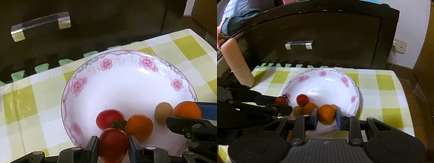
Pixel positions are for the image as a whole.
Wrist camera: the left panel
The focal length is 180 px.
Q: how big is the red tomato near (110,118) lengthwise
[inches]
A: 1.3 inches
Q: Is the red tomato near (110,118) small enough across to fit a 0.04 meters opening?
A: yes
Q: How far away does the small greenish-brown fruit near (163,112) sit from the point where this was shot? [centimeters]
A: 22.4 centimeters
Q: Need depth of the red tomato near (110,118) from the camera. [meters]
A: 0.214 meters
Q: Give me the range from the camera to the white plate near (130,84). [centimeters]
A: 27.3 centimeters
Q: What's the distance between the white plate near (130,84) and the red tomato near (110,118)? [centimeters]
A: 8.1 centimeters
